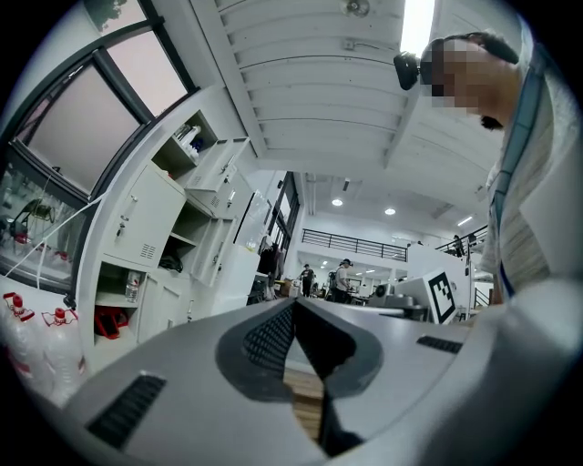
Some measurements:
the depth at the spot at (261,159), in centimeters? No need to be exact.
197 cm.
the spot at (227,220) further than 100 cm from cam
No.
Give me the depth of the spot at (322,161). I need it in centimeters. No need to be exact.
177 cm.
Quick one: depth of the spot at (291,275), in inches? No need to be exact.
194 in.
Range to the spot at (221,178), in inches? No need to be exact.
24 in.
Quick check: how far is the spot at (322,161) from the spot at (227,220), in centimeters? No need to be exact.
156 cm.
